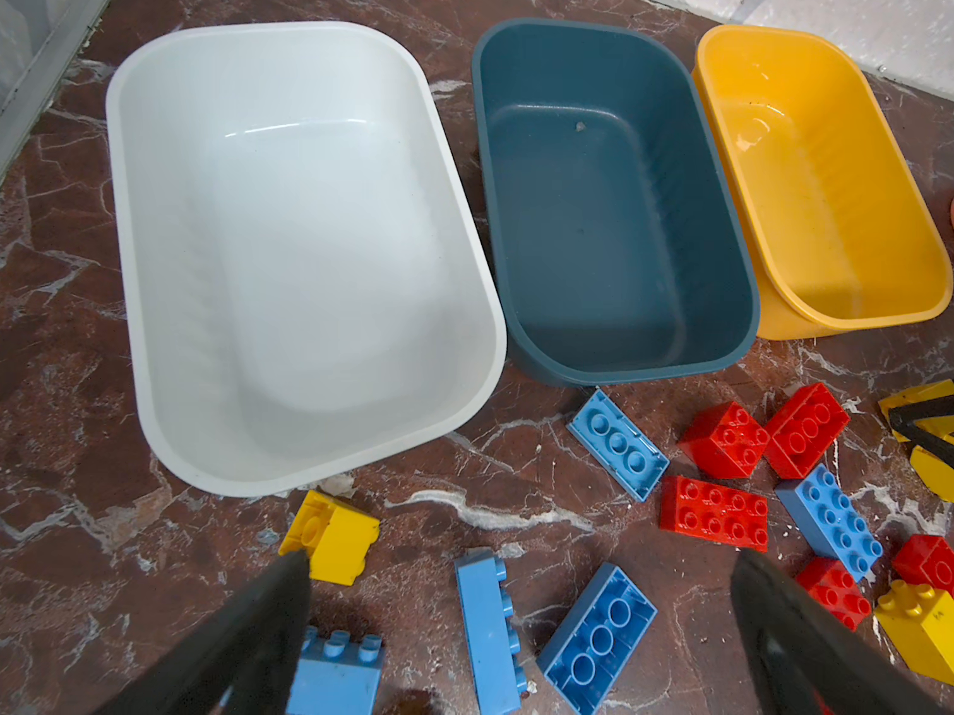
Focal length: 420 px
Taking x as the pixel column, increasing rightward, which object would argmax over x return: the blue lego located at (587, 653) or the yellow lego located at (334, 532)?
the blue lego

Moving sideways, through which edge could the yellow tub located at (852, 266) leave the frame only after the longer trip: right or left?
left

In a horizontally mirrored copy of this shot, the yellow lego located at (334, 532) sits on which side of the blue lego located at (587, 653), right or left?
right

Could the gripper sweep through the whole right half of the photo and hit the part of the yellow tub located at (852, 266)?
yes

